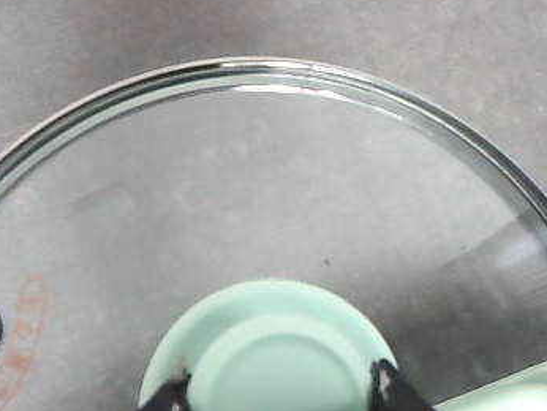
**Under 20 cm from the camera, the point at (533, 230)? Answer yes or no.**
Yes.

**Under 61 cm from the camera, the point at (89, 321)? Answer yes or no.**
Yes.

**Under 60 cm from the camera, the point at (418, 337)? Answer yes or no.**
Yes.

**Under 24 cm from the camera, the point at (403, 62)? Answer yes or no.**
No.

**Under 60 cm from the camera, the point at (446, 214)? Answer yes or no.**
Yes.

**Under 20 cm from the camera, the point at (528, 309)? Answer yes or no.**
No.

